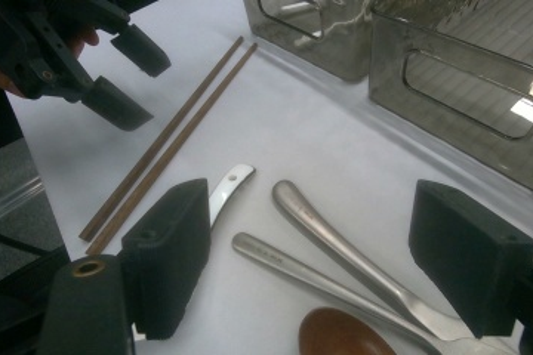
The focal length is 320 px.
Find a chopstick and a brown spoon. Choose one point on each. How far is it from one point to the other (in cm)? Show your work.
Chopstick: at (111, 227), depth ≈ 23.0 cm
Brown spoon: at (335, 335), depth ≈ 15.3 cm
Offset across the image ≈ 15.3 cm
Depth offset = 23.0 - 15.3 = 7.7 cm
Total distance = sqrt(offset across the image^2 + depth offset^2) = sqrt(15.3^2 + 7.7^2) = 17.1 cm
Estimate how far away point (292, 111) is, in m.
0.273
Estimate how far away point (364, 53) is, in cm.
25.9
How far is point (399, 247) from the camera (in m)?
0.193
